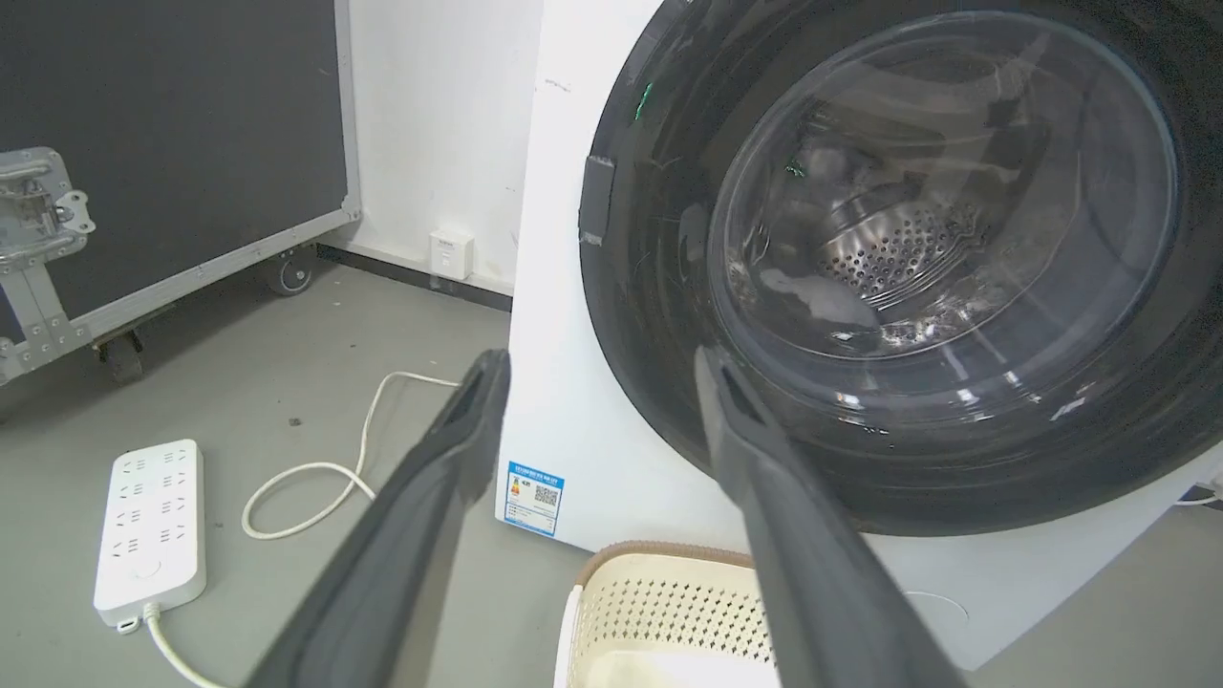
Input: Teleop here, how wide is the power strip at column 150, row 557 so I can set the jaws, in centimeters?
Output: Somewhere near 10.8 cm.
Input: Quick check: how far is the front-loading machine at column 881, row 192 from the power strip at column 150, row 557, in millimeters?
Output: I get 805 mm.
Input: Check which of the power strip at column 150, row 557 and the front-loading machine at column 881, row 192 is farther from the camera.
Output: It's the power strip.
